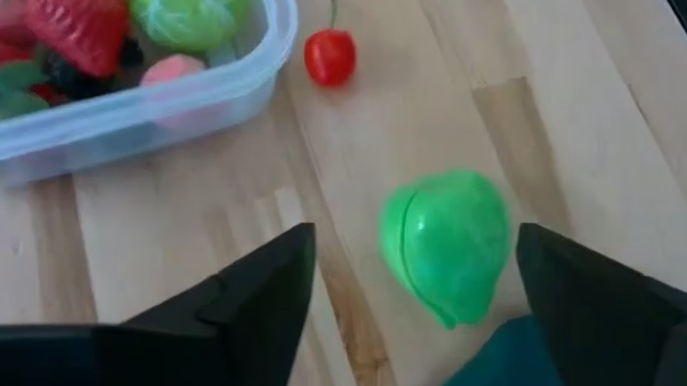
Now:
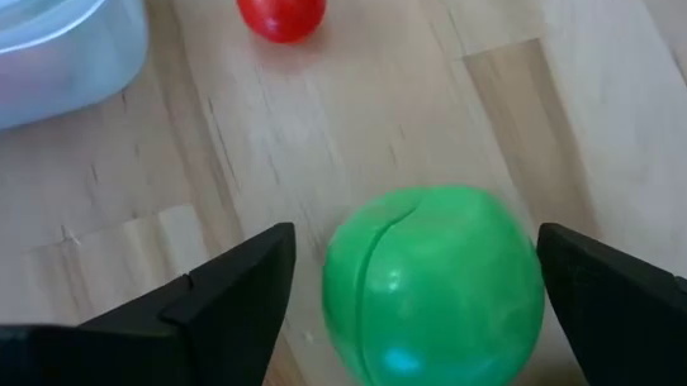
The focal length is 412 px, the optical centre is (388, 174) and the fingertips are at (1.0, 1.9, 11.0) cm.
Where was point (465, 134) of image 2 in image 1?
[472, 142]
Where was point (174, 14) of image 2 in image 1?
[282, 72]
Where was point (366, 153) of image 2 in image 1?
[404, 154]
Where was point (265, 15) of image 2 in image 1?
[319, 70]
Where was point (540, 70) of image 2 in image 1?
[526, 98]
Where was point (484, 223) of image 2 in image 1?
[473, 188]
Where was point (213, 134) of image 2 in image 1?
[307, 143]
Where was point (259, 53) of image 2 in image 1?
[318, 92]
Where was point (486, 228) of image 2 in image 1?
[473, 190]
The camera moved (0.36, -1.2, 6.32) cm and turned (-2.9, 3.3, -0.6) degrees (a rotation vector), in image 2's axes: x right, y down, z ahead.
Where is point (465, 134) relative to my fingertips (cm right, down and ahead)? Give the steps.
Match in image 1: (472, 142)
Lens distortion: small
Without the rotation = (472, 142) rotated by (2.9, -3.3, 0.6) degrees = (448, 122)
Parallax in x = 448 − 465 = -17 px
Pixels from centre = 448 − 388 = 60 px
Depth = (focal length × move right − pixels from centre × move ahead) / parallax = (412 × 0.36 − 60 × 6.32) / (-17) = (148.32 − 379.2) / (-17) = -230.88 / (-17) = 13.6 cm
Right of the camera = (x − centre x) × depth / focal length = (465 − 388) × 13.6 / 412 = 2.5 cm
Down from the camera = (y − centre y) × depth / focal length = (134 − 174) × 13.6 / 412 = -1.3 cm
From the fingertips = (right, down, depth) − fingertips = (2.5, -1.3, 13.6) − (1.0, 1.9, 11.0) = (1.5, -3.2, 2.6) cm
Between the fingers? no
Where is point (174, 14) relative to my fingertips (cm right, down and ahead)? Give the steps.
Match in image 1: (282, 72)
Lens distortion: small
Without the rotation = (282, 72) rotated by (2.9, -3.3, 0.6) degrees = (256, 46)
Parallax in x = 256 − 174 = 82 px
Pixels from centre = 256 − 388 = -132 px
Depth = (focal length × move right − pixels from centre × move ahead) / parallax = (412 × 0.36 − (-132) × 6.32) / 82 = (148.32 − (-834.24)) / 82 = 982.56 / 82 = 12.0 cm
Right of the camera = (x − centre x) × depth / focal length = (174 − 388) × 12.0 / 412 = -6.2 cm
Down from the camera = (y − centre y) × depth / focal length = (14 − 174) × 12.0 / 412 = -4.7 cm
From the fingertips = (right, down, depth) − fingertips = (-6.2, -4.7, 12.0) − (1.0, 1.9, 11.0) = (-7.2, -6.6, 1.0) cm
Between the fingers? no
